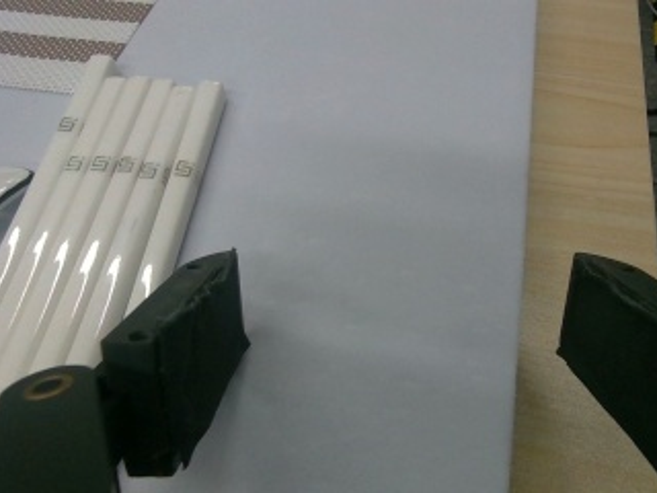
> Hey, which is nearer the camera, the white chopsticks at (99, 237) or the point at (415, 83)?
The white chopsticks at (99, 237).
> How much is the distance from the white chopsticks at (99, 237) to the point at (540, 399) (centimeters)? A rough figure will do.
12 cm.
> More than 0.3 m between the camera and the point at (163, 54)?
No.
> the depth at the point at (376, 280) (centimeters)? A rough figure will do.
11 cm.
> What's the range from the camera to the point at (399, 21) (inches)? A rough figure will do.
6 in.
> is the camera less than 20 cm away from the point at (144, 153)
Yes.
